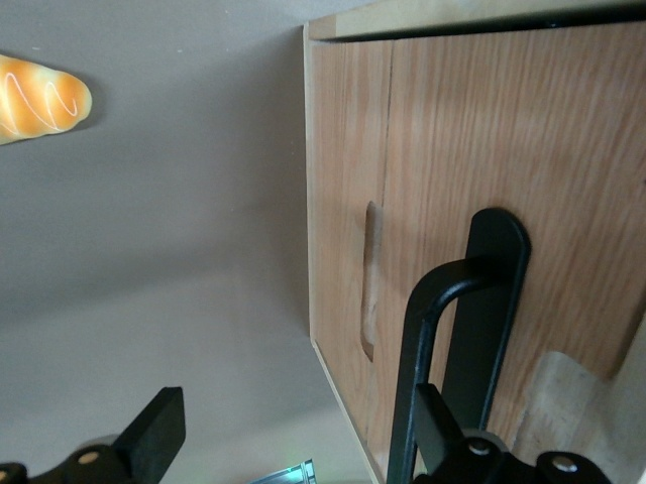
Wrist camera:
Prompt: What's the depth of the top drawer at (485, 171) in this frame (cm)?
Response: Around 14.7 centimeters.

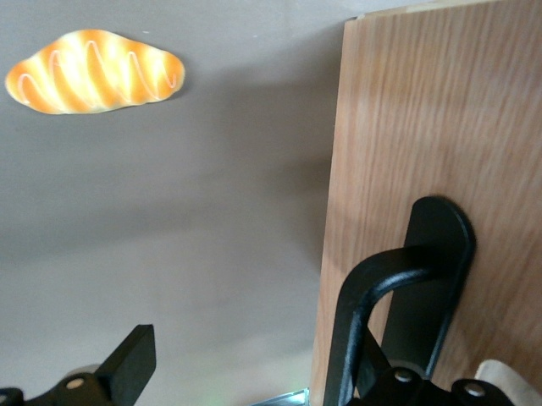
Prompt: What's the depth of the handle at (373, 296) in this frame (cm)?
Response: Around 12.5 centimeters.

